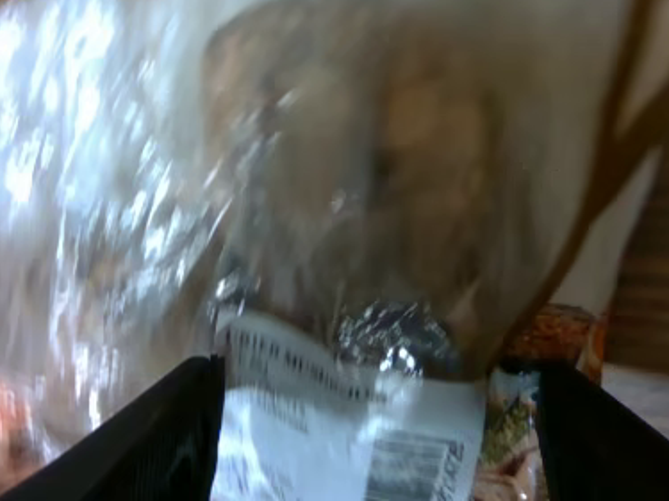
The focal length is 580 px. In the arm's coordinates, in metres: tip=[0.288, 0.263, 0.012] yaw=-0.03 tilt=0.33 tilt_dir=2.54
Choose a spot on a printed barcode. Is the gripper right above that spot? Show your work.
Printed barcode: pixel (414, 468)
Where the gripper would land: (384, 387)
Gap right in the picture: about 0.005 m
Gap up in the picture: about -0.013 m
Picture right, in the arm's axes = (cos(yaw), sin(yaw)) = (cos(-0.03), sin(-0.03)) = (1.000, -0.030)
Picture up, in the arm's axes = (-sin(yaw), cos(yaw)) = (0.030, 1.000)
Move = gap right * picture right + gap up * picture up = 0.005 * (1.000, -0.030) + (-0.013) * (0.030, 1.000) = (0.005, -0.013) m
New position = tip + move = (0.288, 0.263) + (0.005, -0.013) = (0.293, 0.250) m
Distance to move = sqrt(0.005^2 + (-0.013)^2) = 0.014 m
Lined up (within 0.02 m)? 0.014 < 0.02, so yes
